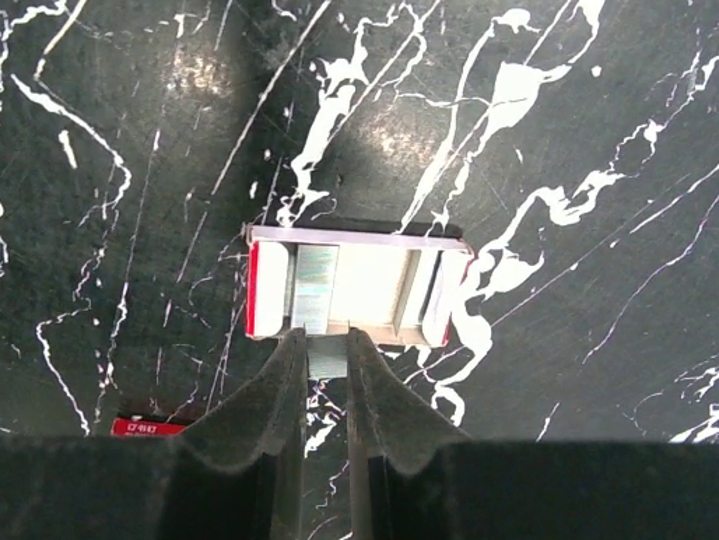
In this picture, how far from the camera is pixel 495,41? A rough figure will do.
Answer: 14 cm
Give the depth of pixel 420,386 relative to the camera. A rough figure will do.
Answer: 22 cm
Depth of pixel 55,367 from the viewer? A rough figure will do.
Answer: 19 cm
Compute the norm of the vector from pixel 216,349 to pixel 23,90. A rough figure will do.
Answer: 10 cm
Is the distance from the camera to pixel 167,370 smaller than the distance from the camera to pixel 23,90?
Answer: no
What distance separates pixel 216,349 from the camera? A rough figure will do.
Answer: 20 cm
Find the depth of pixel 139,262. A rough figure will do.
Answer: 17 cm
